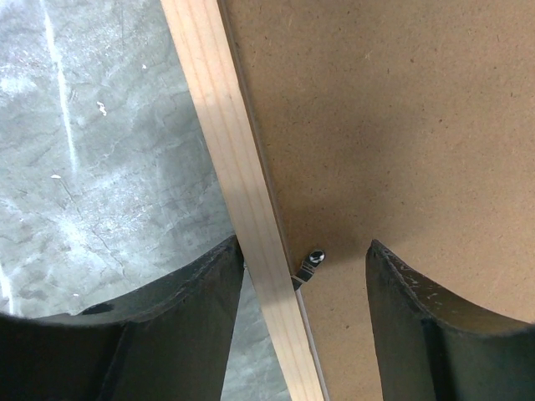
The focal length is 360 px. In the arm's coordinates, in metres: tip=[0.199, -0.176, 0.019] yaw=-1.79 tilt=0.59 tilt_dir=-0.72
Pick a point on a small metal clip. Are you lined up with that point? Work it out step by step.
Small metal clip: pixel (312, 261)
Going straight down, the gripper lands at: (302, 239)
Error right in the image ~ 0.004 m
Error up in the image ~ -0.010 m
Image right, in the arm's axes = (cos(yaw), sin(yaw)) = (cos(-1.79), sin(-1.79)) = (-0.217, -0.976)
Image up, in the arm's axes = (-sin(yaw), cos(yaw)) = (0.976, -0.217)
Move = error right * image right + error up * image up = 0.004 * (-0.217, -0.976) + (-0.010) * (0.976, -0.217) = (-0.011, -0.002) m
Target = tip + move = (0.199, -0.176) + (-0.011, -0.002) = (0.188, -0.178) m
Distance to move = sqrt((-0.011)**2 + (-0.002)**2) = 0.011 m
Lined up (within 0.02 m)? 0.011 < 0.02, so yes
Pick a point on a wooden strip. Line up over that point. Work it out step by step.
Wooden strip: pixel (194, 17)
Going straight down, the gripper lands at: (302, 239)
Error right in the image ~ -0.035 m
Error up in the image ~ 0.082 m
Image right, in the arm's axes = (cos(yaw), sin(yaw)) = (cos(-1.79), sin(-1.79)) = (-0.217, -0.976)
Image up, in the arm's axes = (-sin(yaw), cos(yaw)) = (0.976, -0.217)
Move = error right * image right + error up * image up = -0.035 * (-0.217, -0.976) + 0.082 * (0.976, -0.217) = (0.088, 0.016) m
Target = tip + move = (0.199, -0.176) + (0.088, 0.016) = (0.287, -0.160) m
Distance to move = sqrt(0.088**2 + 0.016**2) = 0.089 m
Lined up already (within 0.02 m)? 0.089 >= 0.02, so no
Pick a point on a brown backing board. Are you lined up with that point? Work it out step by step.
Brown backing board: pixel (467, 119)
Going straight down, the gripper lands at: (302, 239)
Error right in the image ~ 0.069 m
Error up in the image ~ 0.049 m
Image right, in the arm's axes = (cos(yaw), sin(yaw)) = (cos(-1.79), sin(-1.79)) = (-0.217, -0.976)
Image up, in the arm's axes = (-sin(yaw), cos(yaw)) = (0.976, -0.217)
Move = error right * image right + error up * image up = 0.069 * (-0.217, -0.976) + 0.049 * (0.976, -0.217) = (0.033, -0.078) m
Target = tip + move = (0.199, -0.176) + (0.033, -0.078) = (0.232, -0.254) m
Distance to move = sqrt(0.033**2 + (-0.078)**2) = 0.085 m
Lined up (within 0.02 m)? 0.085 >= 0.02, so no
